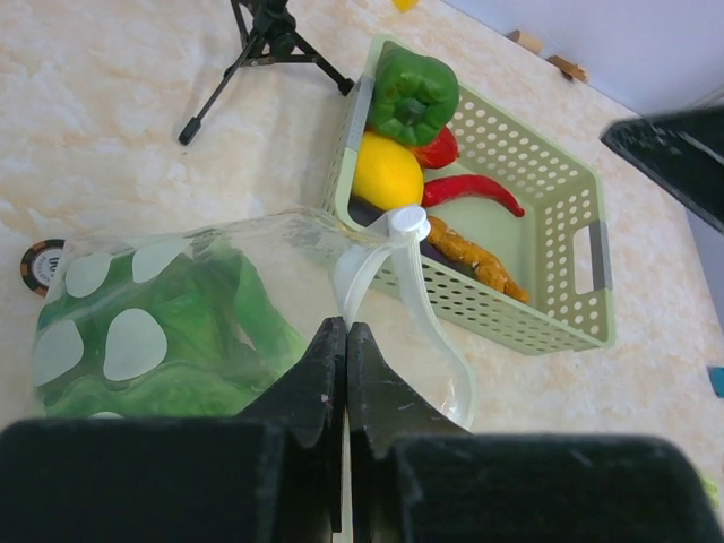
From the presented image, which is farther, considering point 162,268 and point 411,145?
point 411,145

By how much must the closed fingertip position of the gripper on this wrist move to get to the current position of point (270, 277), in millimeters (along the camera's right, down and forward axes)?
(-29, -17, 34)

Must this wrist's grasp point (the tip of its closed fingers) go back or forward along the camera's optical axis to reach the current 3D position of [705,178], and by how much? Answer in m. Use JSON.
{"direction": "forward", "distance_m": 0.092}

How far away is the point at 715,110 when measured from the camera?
0.779 ft

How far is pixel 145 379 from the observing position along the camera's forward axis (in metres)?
0.18

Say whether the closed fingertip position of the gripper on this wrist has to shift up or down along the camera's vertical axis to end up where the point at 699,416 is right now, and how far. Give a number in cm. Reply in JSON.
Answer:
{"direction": "down", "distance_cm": 16.7}

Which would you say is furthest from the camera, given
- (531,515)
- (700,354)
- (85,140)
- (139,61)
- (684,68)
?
(684,68)

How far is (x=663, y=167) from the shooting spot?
0.825 ft

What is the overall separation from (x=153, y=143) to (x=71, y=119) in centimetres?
5.7

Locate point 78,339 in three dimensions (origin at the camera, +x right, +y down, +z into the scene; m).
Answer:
(-0.119, 0.029, 0.200)

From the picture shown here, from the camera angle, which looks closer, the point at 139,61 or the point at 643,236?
the point at 139,61

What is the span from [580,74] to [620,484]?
34.84 inches

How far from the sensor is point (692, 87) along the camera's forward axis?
857 mm

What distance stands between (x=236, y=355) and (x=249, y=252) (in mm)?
42

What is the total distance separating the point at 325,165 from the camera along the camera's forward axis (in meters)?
0.45

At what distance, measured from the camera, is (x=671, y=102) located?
2.923 feet

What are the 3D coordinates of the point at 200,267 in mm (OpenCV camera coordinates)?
(-65, -2, 196)

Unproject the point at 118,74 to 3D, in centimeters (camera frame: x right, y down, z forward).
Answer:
(-19.2, -15.5, 37.5)

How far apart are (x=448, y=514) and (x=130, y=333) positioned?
0.19 metres

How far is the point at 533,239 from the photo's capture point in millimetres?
572

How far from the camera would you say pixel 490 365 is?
474 millimetres

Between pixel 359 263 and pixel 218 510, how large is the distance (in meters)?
0.14

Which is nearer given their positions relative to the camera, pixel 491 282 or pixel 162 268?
pixel 162 268

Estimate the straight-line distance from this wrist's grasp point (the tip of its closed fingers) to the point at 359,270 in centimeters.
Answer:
2.5

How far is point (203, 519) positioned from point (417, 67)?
1.287 feet

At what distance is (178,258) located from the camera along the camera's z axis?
20.3 centimetres

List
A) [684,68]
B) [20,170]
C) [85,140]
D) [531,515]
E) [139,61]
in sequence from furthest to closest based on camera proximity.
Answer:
1. [684,68]
2. [139,61]
3. [85,140]
4. [20,170]
5. [531,515]
